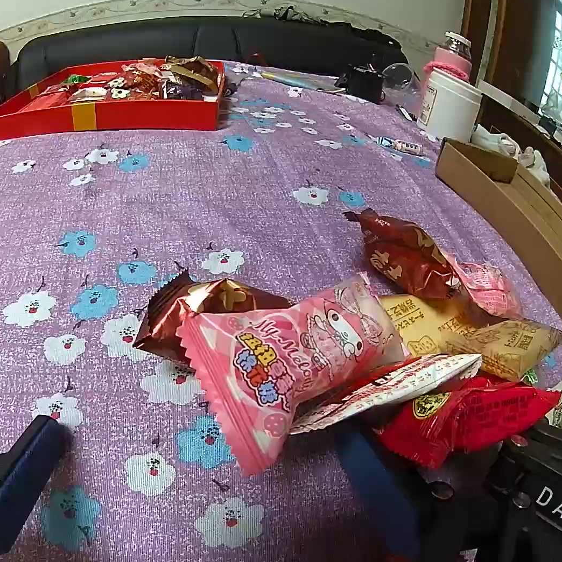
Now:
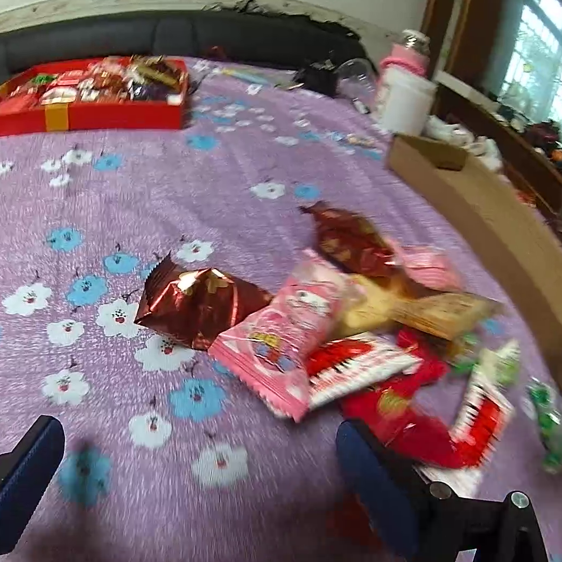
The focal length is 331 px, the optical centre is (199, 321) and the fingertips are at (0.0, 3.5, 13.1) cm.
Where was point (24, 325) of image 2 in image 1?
[21, 337]
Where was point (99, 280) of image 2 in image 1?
[110, 291]
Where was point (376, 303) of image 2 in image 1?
[430, 331]
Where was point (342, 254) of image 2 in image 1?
[393, 271]
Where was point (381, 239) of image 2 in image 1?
[439, 253]
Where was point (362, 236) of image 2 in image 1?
[417, 250]
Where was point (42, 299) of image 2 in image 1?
[44, 309]
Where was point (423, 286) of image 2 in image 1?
[484, 311]
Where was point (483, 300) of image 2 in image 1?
[544, 328]
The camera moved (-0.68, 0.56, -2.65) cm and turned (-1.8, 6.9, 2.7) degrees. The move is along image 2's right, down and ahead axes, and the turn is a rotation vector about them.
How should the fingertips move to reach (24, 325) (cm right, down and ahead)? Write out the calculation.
Match in image 1: (21, 337)
Lens distortion: noticeable, but triangulation still works here
With the camera's turn undone = (21, 337) rotated by (1.8, -6.9, -2.7) degrees = (-33, 337)
Disparity in x = -33 − 24 = -57 px
Pixels from centre = -33 − 199 = -232 px
Depth = (focal length × move right − pixels from centre × move ahead) ÷ disparity = (331 × (-0.68) − (-232) × (-2.65)) ÷ (-57) = (-225.08 − 614.8) ÷ (-57) = -839.88 ÷ (-57) = 14.7 cm
Right of the camera ≈ -8.6 cm
Down from the camera ≈ 0.2 cm
From the fingertips = (right, down, depth) − fingertips = (-8.6, 0.2, 14.7) − (0.0, 3.5, 13.1) = (-8.6, -3.3, 1.6) cm
Between the fingers? no
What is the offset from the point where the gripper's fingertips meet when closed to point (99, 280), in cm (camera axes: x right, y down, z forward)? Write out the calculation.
Match in image 1: (110, 291)
Lens distortion: small
With the camera's turn undone = (110, 291) rotated by (1.8, -6.9, -2.7) degrees = (64, 284)
Disparity in x = 64 − 99 = -35 px
Pixels from centre = 64 − 199 = -135 px
Depth = (focal length × move right − pixels from centre × move ahead) ÷ disparity = (331 × (-0.68) − (-135) × (-2.65)) ÷ (-35) = (-225.08 − 357.75) ÷ (-35) = -582.83 ÷ (-35) = 16.7 cm
Right of the camera ≈ -5.2 cm
Down from the camera ≈ -2.2 cm
From the fingertips = (right, down, depth) − fingertips = (-5.2, -2.2, 16.7) − (0.0, 3.5, 13.1) = (-5.2, -5.7, 3.6) cm
Between the fingers? no
